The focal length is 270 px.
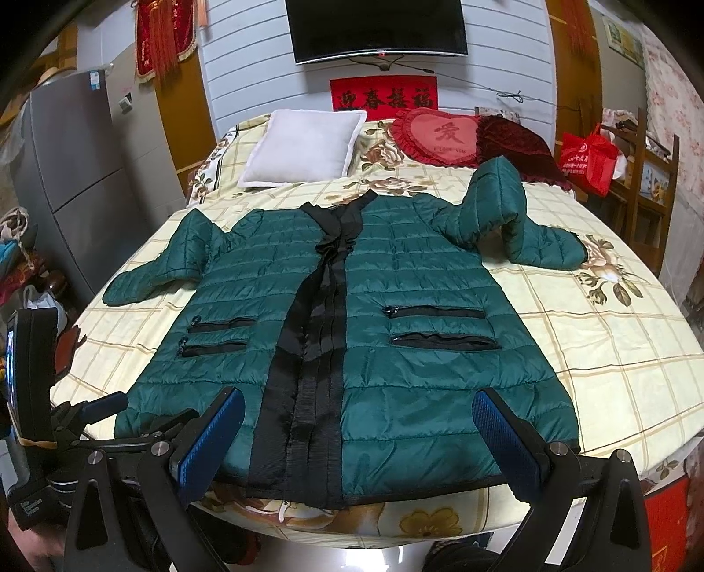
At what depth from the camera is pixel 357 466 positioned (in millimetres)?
179

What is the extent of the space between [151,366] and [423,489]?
1.086 feet

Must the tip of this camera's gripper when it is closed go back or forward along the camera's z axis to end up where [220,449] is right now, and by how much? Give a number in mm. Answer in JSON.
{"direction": "back", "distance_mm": 52}

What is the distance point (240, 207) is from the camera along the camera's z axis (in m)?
0.714

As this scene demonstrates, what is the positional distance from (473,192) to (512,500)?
41.7cm

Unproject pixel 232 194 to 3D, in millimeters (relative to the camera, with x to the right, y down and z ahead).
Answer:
(-451, -439, 869)

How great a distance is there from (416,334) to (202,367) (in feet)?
0.744

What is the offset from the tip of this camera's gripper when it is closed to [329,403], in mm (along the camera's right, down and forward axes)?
(-21, 39, 89)

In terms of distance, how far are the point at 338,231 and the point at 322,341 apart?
23.9 cm

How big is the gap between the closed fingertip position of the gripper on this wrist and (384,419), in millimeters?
89

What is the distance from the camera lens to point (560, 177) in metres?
0.821

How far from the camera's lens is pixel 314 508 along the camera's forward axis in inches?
6.95

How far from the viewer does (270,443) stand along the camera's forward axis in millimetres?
192

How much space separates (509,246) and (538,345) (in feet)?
0.571

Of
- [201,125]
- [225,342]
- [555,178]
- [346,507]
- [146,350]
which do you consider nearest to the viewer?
[346,507]

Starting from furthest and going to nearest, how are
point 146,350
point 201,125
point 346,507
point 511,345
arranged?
1. point 201,125
2. point 146,350
3. point 511,345
4. point 346,507

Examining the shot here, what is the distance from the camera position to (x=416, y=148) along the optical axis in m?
0.982

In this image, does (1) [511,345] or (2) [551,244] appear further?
(2) [551,244]

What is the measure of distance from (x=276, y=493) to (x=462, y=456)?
14.3 cm

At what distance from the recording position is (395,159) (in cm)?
99.6

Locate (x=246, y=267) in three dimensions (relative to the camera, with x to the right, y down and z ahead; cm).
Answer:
(-17.0, -7.2, 40.5)

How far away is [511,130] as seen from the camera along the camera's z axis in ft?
2.914

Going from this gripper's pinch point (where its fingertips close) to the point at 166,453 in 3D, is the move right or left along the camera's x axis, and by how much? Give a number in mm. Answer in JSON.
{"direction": "left", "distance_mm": 56}

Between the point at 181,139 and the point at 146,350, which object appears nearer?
the point at 146,350

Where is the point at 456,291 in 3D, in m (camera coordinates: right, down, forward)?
(0.126, -0.026, 0.317)

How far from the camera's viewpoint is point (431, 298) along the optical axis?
312 mm

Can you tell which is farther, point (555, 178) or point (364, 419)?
point (555, 178)
